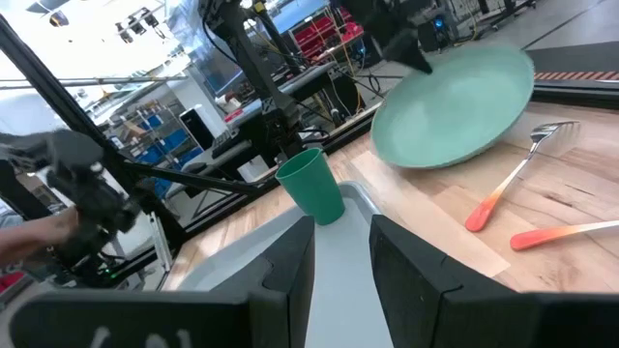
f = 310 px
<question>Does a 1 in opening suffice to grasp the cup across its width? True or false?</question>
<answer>False</answer>
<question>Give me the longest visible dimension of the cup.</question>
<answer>Maybe 4.8 in.</answer>
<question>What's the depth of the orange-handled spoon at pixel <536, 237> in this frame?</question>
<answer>Around 10.8 in.</answer>
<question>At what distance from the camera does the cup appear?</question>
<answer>17.7 in.</answer>
